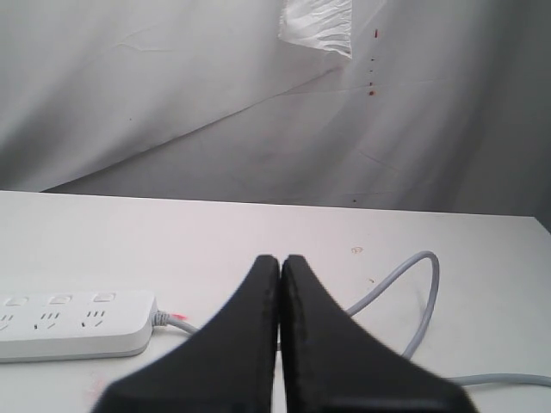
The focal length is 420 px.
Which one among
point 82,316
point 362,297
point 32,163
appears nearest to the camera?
point 82,316

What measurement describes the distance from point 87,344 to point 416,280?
356 mm

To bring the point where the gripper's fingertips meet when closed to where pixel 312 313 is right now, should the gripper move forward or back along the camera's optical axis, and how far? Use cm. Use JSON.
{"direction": "back", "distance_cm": 3.7}

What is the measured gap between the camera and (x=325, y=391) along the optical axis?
54 millimetres

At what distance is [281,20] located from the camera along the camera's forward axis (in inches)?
30.71

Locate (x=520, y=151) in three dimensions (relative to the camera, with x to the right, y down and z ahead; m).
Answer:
(0.500, -0.075, 0.873)

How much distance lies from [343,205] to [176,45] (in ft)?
1.62

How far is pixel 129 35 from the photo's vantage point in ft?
2.83

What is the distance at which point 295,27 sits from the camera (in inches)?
30.48

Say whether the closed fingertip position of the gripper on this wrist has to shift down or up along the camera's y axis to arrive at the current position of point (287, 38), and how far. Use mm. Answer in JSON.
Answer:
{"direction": "up", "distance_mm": 309}

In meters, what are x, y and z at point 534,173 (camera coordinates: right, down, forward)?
(0.536, -0.032, 0.885)

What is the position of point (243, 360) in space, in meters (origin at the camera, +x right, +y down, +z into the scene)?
(-0.005, 0.026, 0.065)

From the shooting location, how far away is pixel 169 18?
0.84 metres

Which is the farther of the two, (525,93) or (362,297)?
(525,93)

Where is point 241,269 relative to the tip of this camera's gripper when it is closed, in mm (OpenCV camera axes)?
(-42, 66, 400)

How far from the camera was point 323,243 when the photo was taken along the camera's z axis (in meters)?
0.58

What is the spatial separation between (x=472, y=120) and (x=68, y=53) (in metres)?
0.84

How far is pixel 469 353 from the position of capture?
0.40 meters

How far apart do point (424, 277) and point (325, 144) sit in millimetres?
457

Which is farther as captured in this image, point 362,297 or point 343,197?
point 343,197

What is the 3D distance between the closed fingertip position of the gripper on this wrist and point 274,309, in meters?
0.03

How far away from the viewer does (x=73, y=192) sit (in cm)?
101.2

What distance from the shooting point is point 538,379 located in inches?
14.52

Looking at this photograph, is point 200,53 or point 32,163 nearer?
point 200,53

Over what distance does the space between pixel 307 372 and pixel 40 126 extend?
3.417 feet

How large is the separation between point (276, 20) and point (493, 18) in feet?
1.31

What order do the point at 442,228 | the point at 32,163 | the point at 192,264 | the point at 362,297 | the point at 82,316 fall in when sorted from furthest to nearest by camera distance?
1. the point at 32,163
2. the point at 442,228
3. the point at 192,264
4. the point at 362,297
5. the point at 82,316
